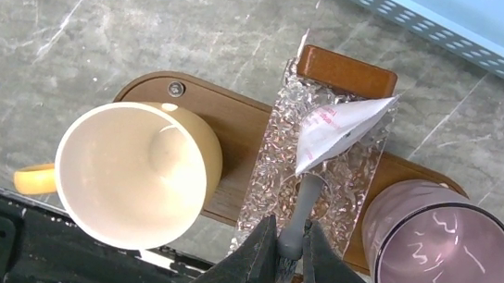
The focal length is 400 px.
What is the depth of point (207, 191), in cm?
22.6
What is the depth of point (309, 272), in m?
0.09
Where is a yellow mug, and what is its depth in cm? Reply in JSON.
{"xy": [132, 174], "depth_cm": 27.4}
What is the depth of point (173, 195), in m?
0.30
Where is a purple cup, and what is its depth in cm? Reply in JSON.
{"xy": [441, 252], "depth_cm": 32.2}
